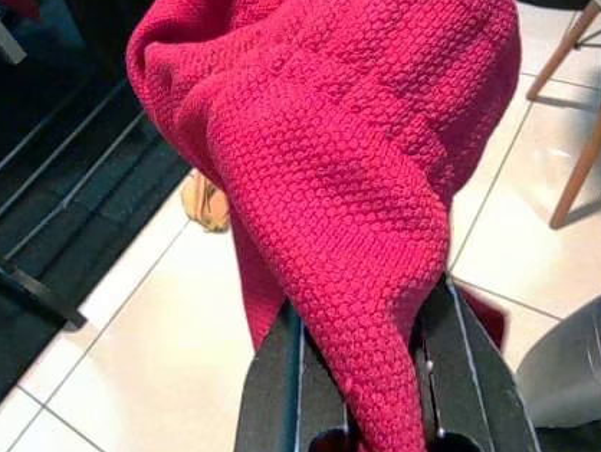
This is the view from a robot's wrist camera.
closer one (pixel <177, 232>, pixel <364, 9>): Pixel <364, 9>
depth at pixel <493, 419>: 6.7cm
pixel <337, 186> z-depth: 7.4cm
camera depth of pixel <327, 98>: 7.8cm
camera-to-pixel <420, 9> distance: 8.0cm
